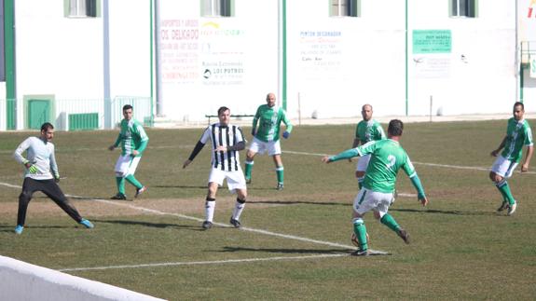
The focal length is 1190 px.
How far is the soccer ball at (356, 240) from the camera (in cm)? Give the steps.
Edges: (350, 240), (369, 240)
Actual span ≈ 28.8 cm
Span in the image = 369 - 350 = 19 px
Depth = focal length × actual span / span in the image = 1190 × 28.8 / 19 = 1803.8 cm
